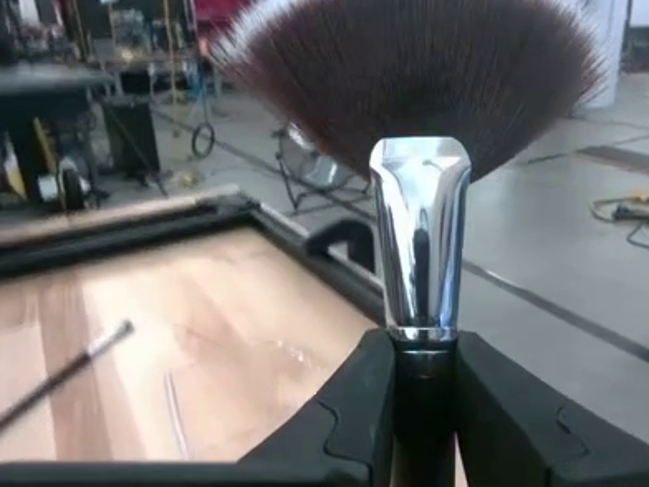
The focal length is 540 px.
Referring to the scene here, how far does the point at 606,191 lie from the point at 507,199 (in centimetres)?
64.3

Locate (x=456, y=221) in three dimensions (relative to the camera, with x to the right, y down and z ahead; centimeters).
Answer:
(2.3, -0.4, 9.3)

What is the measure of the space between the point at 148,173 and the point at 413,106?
13.176ft

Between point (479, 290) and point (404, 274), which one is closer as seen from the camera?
point (404, 274)

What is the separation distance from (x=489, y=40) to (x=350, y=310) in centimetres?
36.2

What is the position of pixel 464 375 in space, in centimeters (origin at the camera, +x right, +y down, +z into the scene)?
(2.4, 2.2, 8.8)

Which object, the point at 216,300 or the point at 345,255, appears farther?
the point at 345,255

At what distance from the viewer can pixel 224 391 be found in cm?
35.3

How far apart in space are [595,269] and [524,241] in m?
0.414

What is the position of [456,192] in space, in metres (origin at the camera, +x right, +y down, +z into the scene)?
(0.023, -0.009, 0.093)

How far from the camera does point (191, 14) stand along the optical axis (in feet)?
14.428

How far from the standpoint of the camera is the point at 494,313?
2.032 metres

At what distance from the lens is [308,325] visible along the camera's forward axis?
0.424 meters

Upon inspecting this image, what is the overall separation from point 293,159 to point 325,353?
10.272 feet

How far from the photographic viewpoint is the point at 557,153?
4.098 meters

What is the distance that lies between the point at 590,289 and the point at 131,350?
2154 millimetres

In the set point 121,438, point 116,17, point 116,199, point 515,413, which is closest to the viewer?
point 515,413

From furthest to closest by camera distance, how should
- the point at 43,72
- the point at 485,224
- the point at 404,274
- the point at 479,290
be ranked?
the point at 485,224 → the point at 479,290 → the point at 43,72 → the point at 404,274

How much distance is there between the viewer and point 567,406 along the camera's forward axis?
6.9 centimetres

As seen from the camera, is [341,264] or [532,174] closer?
[341,264]

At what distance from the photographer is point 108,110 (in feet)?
12.202

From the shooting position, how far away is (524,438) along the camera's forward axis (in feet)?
0.208

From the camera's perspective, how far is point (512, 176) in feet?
12.047
